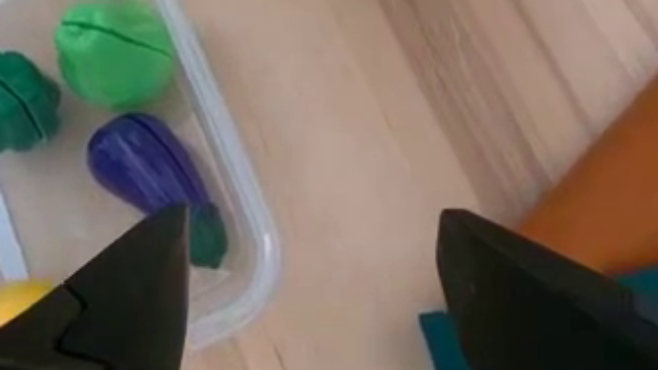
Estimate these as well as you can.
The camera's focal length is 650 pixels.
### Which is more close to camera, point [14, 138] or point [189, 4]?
point [14, 138]

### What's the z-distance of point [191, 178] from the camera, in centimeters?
approx. 25.4 cm

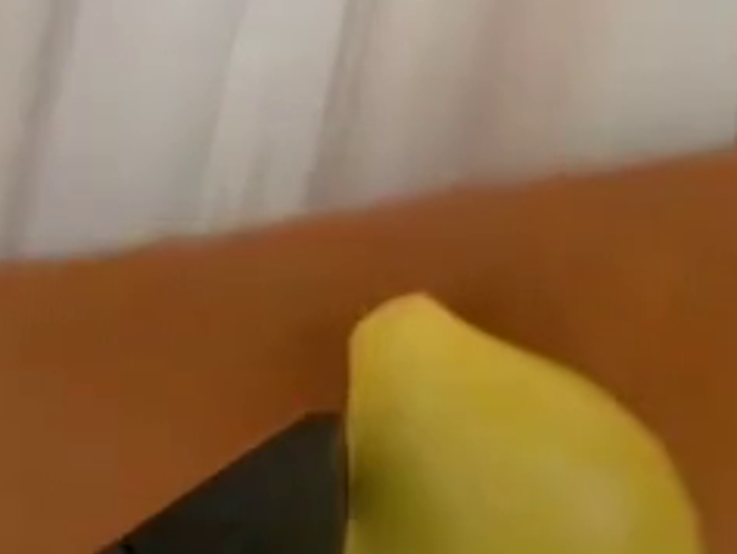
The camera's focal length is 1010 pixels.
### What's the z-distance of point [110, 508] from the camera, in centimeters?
approx. 13.9 cm

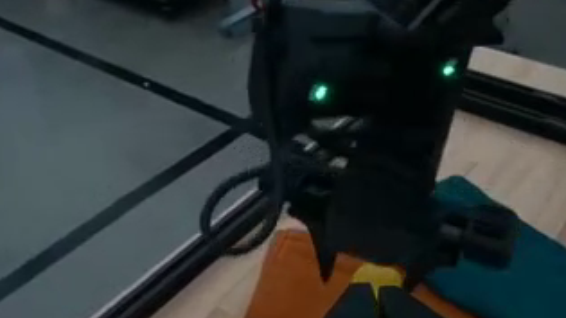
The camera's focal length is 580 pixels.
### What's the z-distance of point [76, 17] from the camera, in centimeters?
approx. 328.5 cm

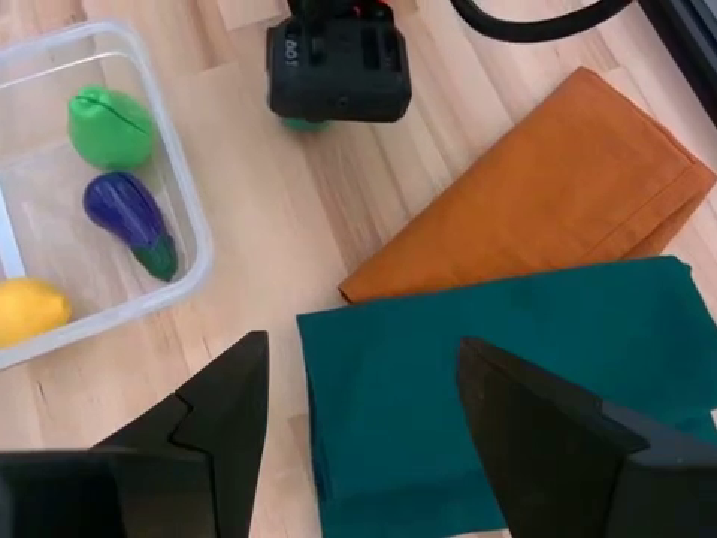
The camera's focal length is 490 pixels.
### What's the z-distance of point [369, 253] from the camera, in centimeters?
approx. 31.3 cm

